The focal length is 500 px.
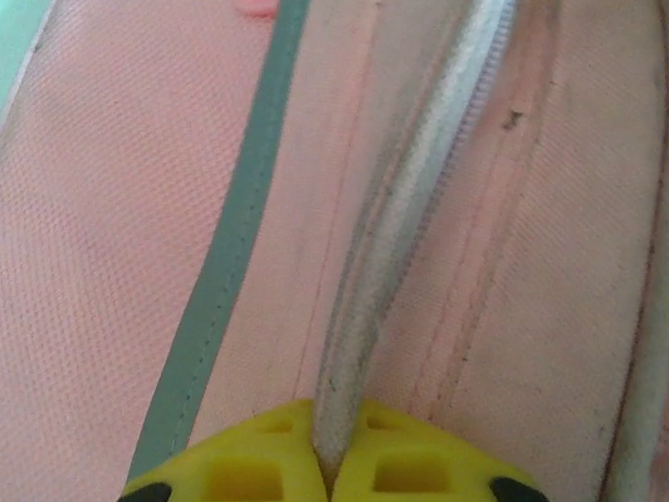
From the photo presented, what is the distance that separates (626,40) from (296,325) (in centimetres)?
8.5

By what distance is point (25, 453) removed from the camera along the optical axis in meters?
0.115

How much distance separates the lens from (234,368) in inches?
4.17

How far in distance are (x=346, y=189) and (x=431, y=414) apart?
0.046 metres

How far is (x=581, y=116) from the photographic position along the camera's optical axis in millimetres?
92

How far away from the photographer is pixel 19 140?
12.6 centimetres

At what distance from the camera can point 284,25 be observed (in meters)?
0.115

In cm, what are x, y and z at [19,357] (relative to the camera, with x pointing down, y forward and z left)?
(2.6, 11.7, 7.6)

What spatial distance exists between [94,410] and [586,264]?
0.109 metres

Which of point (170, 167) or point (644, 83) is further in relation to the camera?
point (170, 167)

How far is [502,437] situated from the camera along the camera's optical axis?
0.086 meters

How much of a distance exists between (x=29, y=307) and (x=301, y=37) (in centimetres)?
9.2

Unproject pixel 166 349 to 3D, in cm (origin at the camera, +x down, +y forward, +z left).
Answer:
(2.2, 11.1, 3.8)

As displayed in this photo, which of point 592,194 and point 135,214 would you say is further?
point 135,214

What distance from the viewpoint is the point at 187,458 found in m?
0.070

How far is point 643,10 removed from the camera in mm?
95

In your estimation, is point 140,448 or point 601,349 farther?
point 140,448

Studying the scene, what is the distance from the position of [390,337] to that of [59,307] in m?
0.080

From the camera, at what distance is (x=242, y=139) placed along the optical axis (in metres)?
0.114

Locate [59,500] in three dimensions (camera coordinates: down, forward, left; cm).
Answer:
(5.7, 11.2, 6.3)
